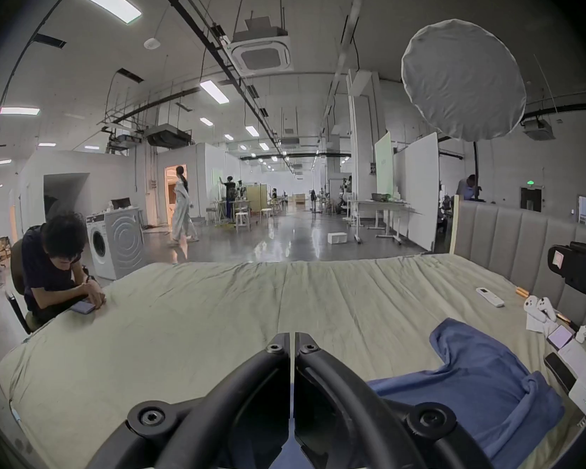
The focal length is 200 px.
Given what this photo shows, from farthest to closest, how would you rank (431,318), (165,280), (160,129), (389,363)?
(160,129)
(165,280)
(431,318)
(389,363)

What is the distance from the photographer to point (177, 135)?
5.542 metres

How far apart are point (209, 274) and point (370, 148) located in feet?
19.660

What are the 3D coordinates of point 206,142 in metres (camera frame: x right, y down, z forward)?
(-3.402, -3.690, 7.046)

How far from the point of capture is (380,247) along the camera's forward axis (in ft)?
10.143

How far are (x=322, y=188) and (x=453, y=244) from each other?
6.404 metres

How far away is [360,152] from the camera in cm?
549.6

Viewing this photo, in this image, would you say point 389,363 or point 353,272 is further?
point 353,272

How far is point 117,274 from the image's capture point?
1.728 meters

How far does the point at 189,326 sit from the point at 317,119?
27.394ft

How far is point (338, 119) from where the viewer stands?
650.3 cm

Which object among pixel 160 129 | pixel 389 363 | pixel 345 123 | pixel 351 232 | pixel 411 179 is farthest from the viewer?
pixel 345 123

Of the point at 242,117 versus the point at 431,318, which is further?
the point at 242,117

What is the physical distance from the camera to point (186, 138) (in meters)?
6.026

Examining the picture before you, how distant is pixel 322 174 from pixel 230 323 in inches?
283.38

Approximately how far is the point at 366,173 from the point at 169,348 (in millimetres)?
6089

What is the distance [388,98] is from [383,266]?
24.107 ft

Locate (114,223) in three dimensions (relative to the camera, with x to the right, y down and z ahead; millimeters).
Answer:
(-2070, -167, 1730)

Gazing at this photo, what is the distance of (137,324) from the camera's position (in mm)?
456

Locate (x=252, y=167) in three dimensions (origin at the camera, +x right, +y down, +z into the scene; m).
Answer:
(-1.519, -2.557, 7.351)

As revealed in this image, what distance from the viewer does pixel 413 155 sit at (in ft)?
9.504

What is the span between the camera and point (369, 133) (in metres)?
5.388

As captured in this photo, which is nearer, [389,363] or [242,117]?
[389,363]
